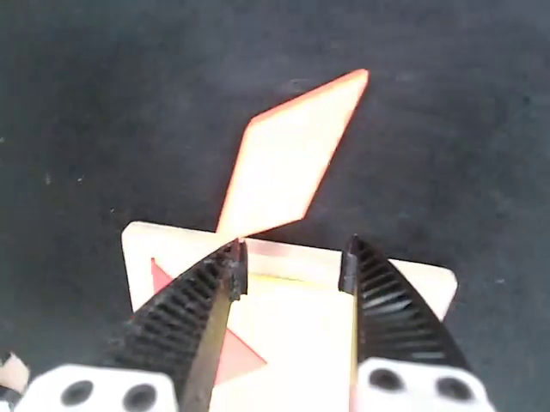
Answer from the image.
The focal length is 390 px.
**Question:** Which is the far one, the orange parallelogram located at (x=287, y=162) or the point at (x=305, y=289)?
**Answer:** point at (x=305, y=289)

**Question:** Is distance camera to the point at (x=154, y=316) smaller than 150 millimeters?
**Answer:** yes

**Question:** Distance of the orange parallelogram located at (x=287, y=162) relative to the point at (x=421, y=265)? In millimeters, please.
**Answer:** 66

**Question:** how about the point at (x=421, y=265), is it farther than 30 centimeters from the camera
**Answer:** no

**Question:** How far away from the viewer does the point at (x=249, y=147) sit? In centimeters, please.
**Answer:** 12.7

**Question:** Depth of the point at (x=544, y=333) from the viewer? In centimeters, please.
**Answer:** 16.3

